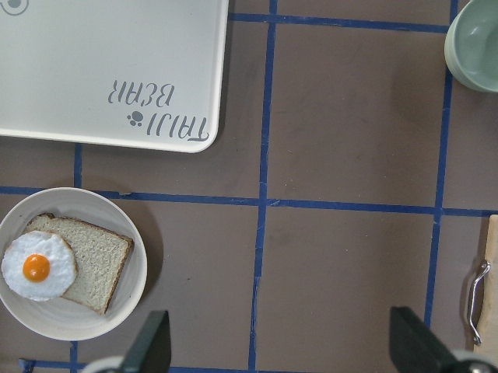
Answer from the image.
- How far apart are the fingertips and the bread? Answer in cm. Tell me briefly.
- 36.6 cm from the fingertips.
- How far apart are the fingertips and the tray at (123, 73)? Answer in cm. Tell me briefly.
- 40.9 cm from the fingertips.
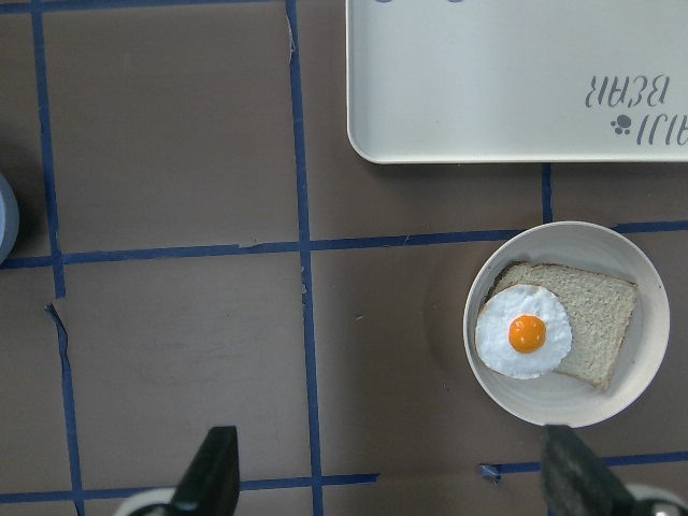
- How far apart are the fingertips and the bread? Answer in cm. Tell me briefly.
- 39.4 cm from the fingertips.
- How far apart are the fingertips and the plate at (555, 398)? Answer in cm. Tell me briefly.
- 39.6 cm from the fingertips.
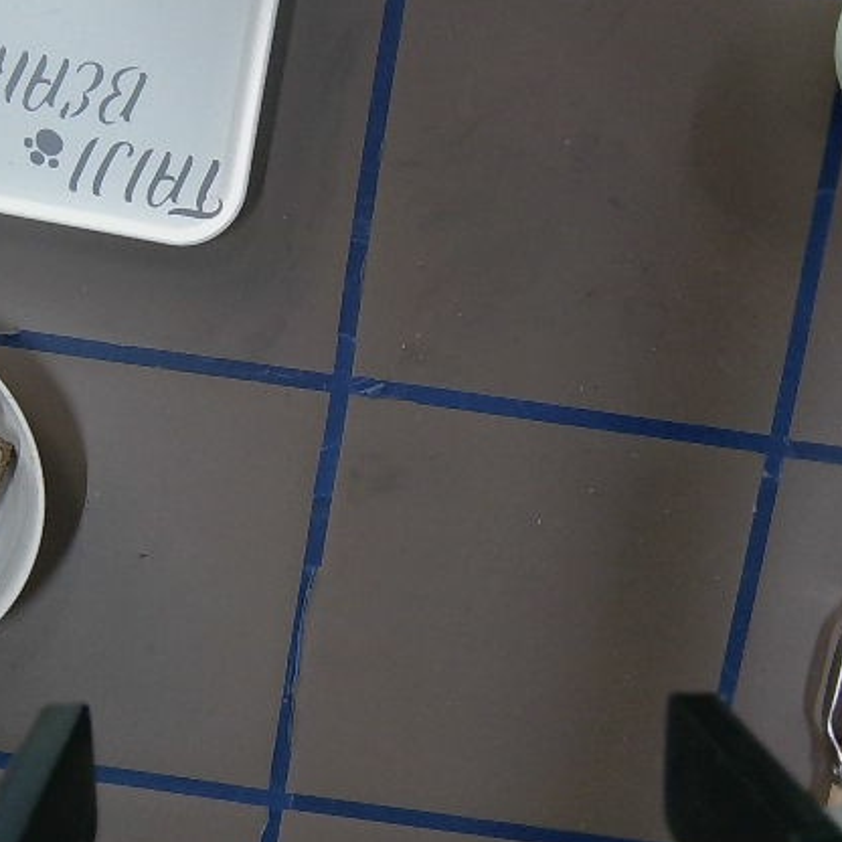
- How far apart are the fingertips and the tray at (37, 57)? Answer in cm. Tell me briefly.
- 42.4 cm from the fingertips.
